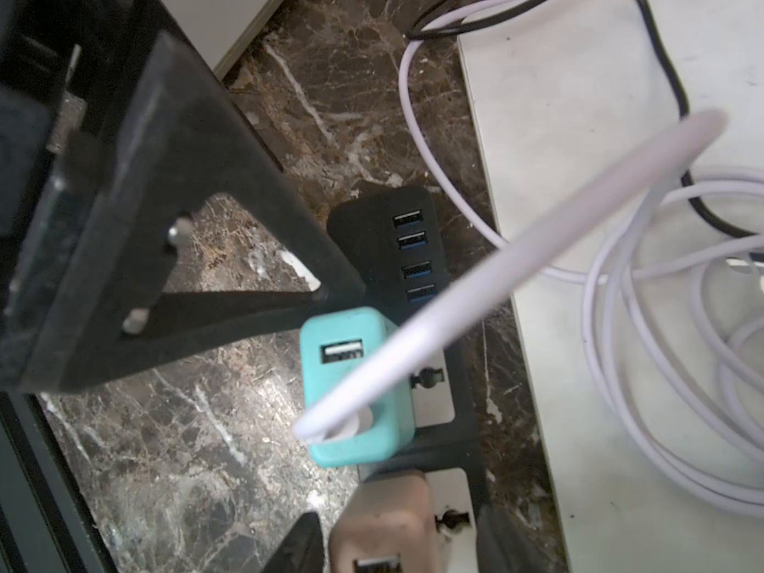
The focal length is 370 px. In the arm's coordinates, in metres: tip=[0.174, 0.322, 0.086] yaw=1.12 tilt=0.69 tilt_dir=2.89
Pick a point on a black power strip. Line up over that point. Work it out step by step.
Black power strip: pixel (383, 229)
Going straight down, the gripper lands at: (404, 530)
Gap right in the image ≈ -0.017 m
Gap up in the image ≈ 0.099 m
Image right, in the arm's axes = (cos(yaw), sin(yaw)) = (cos(1.12), sin(1.12)) = (0.436, 0.900)
Image up, in the arm's axes = (-sin(yaw), cos(yaw)) = (-0.900, 0.436)
Move = gap right × image right + gap up × image up = -0.017 × (0.436, 0.900) + 0.099 × (-0.900, 0.436) = (-0.097, 0.028) m
New position = tip + move = (0.174, 0.322) + (-0.097, 0.028) = (0.077, 0.350) m
Distance to move = √((-0.097)² + 0.028²) = 0.101 m
Lined up before the move (within 0.02 m)? 0.101 ≥ 0.02, so no
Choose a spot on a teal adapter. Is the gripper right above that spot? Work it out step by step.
Teal adapter: pixel (343, 336)
Going straight down, the gripper lands at: (404, 530)
Gap right in the image ≈ -0.019 m
Gap up in the image ≈ 0.048 m
Image right, in the arm's axes = (cos(yaw), sin(yaw)) = (cos(1.12), sin(1.12)) = (0.436, 0.900)
Image up, in the arm's axes = (-sin(yaw), cos(yaw)) = (-0.900, 0.436)
Move = gap right × image right + gap up × image up = -0.019 × (0.436, 0.900) + 0.048 × (-0.900, 0.436) = (-0.051, 0.004) m
New position = tip + move = (0.174, 0.322) + (-0.051, 0.004) = (0.123, 0.326) m
Distance to move = √((-0.051)² + 0.004²) = 0.051 m
Lined up (within 0.02 m)? 0.051 ≥ 0.02, so no
